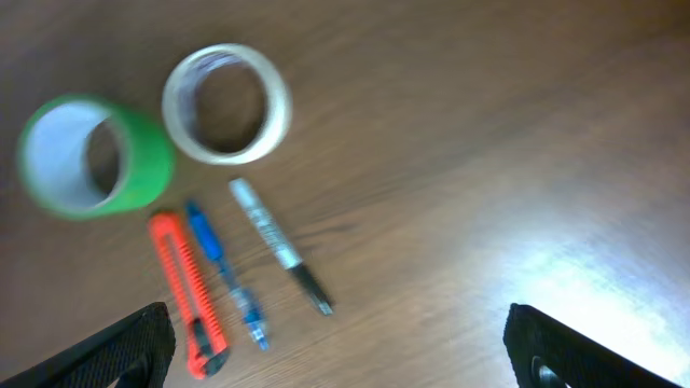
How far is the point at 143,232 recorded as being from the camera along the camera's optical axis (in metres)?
0.306

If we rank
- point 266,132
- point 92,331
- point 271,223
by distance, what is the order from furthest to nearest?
point 92,331, point 271,223, point 266,132

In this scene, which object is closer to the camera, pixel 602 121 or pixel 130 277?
pixel 602 121

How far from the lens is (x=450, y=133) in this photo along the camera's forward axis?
28.1cm

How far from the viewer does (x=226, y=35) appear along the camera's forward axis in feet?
0.953

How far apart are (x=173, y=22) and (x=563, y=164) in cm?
34.1

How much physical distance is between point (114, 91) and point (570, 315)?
428 millimetres

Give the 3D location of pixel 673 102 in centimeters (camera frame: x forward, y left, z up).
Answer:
(26.7, -25.4, 6.9)

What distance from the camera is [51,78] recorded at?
12.01 inches

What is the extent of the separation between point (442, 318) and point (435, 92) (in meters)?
0.186

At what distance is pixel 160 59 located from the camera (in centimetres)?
29.6

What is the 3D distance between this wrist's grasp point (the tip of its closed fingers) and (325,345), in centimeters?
22.7

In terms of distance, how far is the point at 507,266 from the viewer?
0.284 metres

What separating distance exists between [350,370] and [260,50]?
0.281m

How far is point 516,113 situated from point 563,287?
14.5 centimetres

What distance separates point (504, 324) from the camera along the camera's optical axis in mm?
287

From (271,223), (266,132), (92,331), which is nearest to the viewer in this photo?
(266,132)

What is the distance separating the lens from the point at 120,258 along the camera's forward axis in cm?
31.0

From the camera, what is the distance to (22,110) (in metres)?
0.309

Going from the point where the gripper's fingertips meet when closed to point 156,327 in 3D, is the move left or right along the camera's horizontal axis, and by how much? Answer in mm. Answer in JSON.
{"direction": "left", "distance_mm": 46}

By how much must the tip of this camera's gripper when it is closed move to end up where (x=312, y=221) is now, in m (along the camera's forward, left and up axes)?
(0.199, 0.025, 0.011)

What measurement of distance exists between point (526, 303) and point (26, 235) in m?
0.443

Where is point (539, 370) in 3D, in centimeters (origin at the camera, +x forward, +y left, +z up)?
(8.1, -4.6, -4.2)

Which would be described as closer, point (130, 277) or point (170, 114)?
point (170, 114)

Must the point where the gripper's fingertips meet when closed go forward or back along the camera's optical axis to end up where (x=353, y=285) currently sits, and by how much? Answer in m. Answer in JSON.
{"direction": "forward", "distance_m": 0.200}

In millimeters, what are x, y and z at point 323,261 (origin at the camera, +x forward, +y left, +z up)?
(295, 15, -58)

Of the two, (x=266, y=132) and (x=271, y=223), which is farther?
(x=271, y=223)
